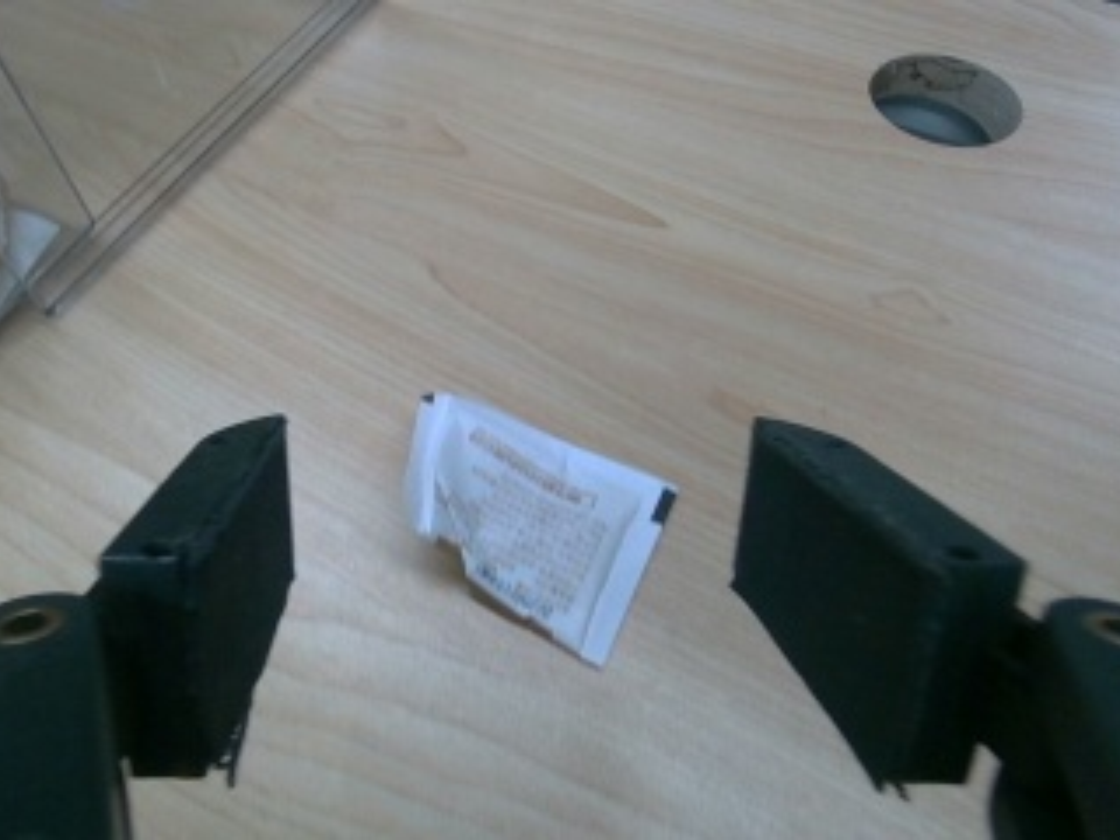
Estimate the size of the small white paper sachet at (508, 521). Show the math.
Real size ≈ 6.0 cm
Edge pixels: (409, 479), (637, 576)
Size in pixels = √((637 − 409)² + (576 − 479)²) = 248 px
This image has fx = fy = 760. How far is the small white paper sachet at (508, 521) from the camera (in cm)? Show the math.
Distance = focal length × real size / size in pixels = 760 × 6.0 / 248 = 18.4 cm
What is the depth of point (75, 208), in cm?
23.1
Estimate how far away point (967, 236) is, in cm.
23.1
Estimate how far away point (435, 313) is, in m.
0.223
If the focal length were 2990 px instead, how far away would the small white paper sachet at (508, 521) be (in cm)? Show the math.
Distance = focal length × real size / size in pixels = 2990 × 6.0 / 248 = 72.3 cm
